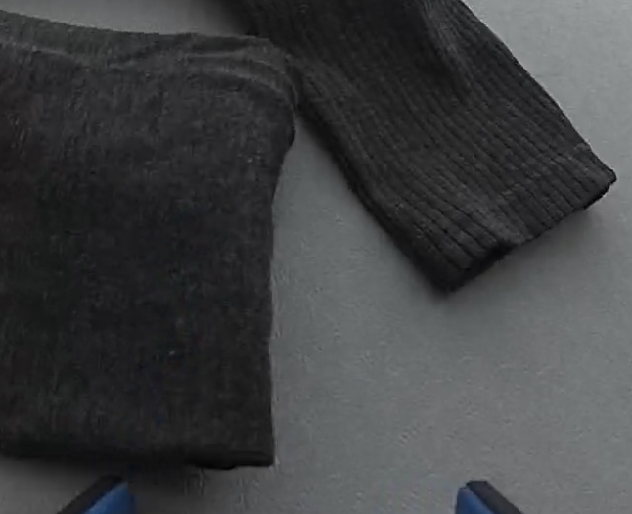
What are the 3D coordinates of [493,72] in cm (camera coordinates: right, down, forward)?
(7.1, -7.5, 28.2)

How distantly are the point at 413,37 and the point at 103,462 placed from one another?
0.622 ft

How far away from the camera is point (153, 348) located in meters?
0.172

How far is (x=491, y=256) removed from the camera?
23.8 cm

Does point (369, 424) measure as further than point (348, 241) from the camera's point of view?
No

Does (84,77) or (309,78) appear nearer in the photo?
(84,77)

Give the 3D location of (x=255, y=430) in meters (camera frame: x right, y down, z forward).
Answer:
(-0.014, 0.041, 0.169)

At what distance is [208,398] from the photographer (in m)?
0.169

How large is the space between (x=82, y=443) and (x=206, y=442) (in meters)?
0.030

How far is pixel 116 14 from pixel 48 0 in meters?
0.026

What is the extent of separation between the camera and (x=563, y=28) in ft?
1.135

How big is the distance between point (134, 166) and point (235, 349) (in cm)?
5.6

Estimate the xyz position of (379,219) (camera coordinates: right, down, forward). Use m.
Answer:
(0.020, -0.012, 0.235)

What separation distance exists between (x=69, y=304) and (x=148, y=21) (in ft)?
0.410

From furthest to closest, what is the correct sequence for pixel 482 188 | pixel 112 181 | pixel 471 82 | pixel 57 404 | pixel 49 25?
pixel 471 82 → pixel 482 188 → pixel 49 25 → pixel 112 181 → pixel 57 404

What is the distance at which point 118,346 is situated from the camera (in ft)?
0.561

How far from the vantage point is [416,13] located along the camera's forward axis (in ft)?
0.882

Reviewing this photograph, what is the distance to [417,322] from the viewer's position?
221mm

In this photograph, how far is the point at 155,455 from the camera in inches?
6.44

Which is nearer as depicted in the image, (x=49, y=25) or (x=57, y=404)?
(x=57, y=404)

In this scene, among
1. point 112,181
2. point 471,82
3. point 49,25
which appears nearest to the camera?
point 112,181

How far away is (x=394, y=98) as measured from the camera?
26.1 cm

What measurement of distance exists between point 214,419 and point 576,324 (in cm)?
13.8
